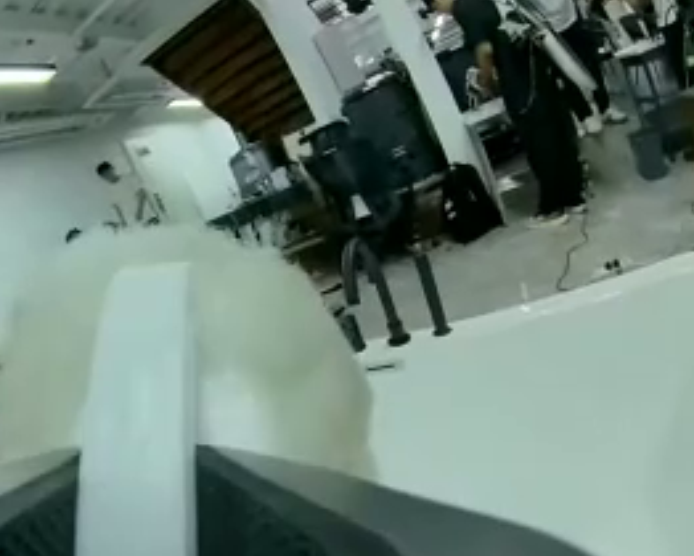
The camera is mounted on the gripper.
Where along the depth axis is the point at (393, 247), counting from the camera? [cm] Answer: I'd estimate 325.4 cm.
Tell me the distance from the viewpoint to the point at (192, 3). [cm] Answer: The point at (192, 3) sits about 274.6 cm away.
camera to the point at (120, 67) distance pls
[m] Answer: Depth: 3.084 m.
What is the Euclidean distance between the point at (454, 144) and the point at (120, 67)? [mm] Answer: They're about 3025 mm apart.
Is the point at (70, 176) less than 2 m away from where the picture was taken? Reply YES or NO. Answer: NO
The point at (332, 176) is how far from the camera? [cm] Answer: Somewhere near 273.0 cm.
